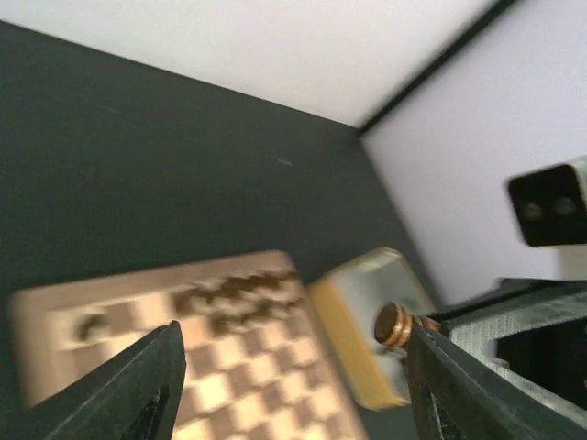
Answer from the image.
Between the point at x=479, y=50 and the point at x=396, y=160, the one lying at greater depth is the point at x=396, y=160.
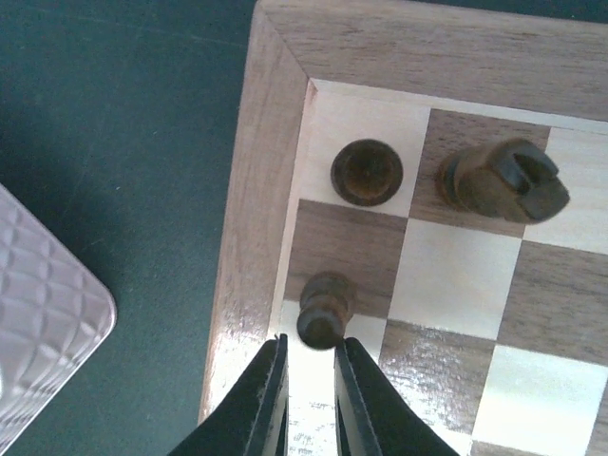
Between the point at x=148, y=277 and the point at x=234, y=185, the one lying at greater depth is the point at x=148, y=277.
